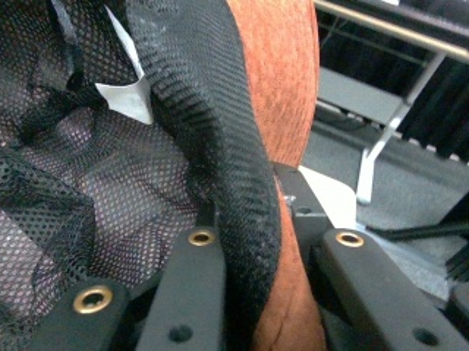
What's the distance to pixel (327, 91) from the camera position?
1.70 m
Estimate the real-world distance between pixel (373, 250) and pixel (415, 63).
2.04 m
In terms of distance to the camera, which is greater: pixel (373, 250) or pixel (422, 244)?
pixel (422, 244)
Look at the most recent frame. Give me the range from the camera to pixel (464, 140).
1.96 m
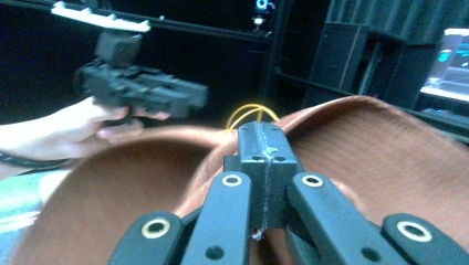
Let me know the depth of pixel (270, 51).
1.58 m
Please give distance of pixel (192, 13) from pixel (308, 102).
0.88 m
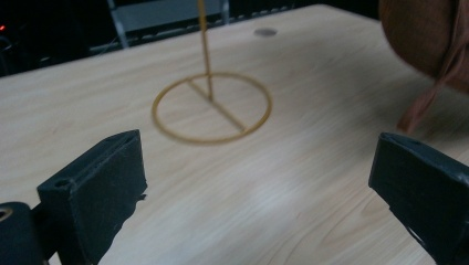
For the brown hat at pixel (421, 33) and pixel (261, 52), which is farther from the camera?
pixel (261, 52)
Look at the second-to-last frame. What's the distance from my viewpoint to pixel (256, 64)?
1.61 m
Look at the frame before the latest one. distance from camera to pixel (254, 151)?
0.09 m
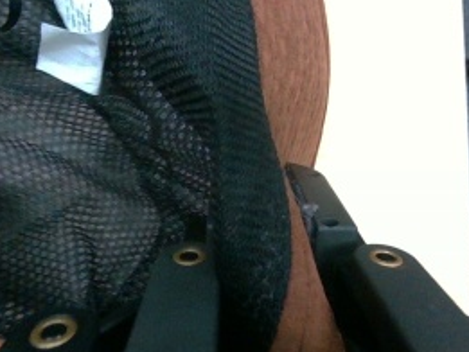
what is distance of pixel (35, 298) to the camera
0.12 m
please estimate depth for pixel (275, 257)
0.07 m
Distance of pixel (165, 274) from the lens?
0.07 m
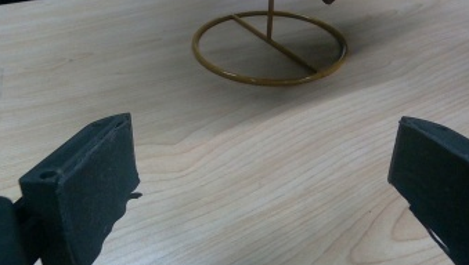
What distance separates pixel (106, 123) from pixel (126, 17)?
0.33 m
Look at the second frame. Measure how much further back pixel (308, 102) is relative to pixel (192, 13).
0.32 m
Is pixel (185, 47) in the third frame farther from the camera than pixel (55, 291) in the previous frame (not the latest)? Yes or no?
yes
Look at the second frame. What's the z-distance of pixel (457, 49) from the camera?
1.27 m
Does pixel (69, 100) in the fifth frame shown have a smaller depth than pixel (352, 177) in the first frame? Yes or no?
yes
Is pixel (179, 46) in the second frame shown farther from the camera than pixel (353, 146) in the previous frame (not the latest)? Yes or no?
yes
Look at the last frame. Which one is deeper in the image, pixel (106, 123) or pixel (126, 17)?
pixel (126, 17)
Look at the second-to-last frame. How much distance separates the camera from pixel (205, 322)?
0.06 m
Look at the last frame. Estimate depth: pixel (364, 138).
0.21 m
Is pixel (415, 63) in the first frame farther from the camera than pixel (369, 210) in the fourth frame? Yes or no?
yes
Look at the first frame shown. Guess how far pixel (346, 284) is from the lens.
0.06 m
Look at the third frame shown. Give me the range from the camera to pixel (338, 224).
0.20 m
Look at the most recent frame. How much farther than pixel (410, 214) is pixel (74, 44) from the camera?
0.15 m
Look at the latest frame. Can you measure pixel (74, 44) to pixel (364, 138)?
0.30 m
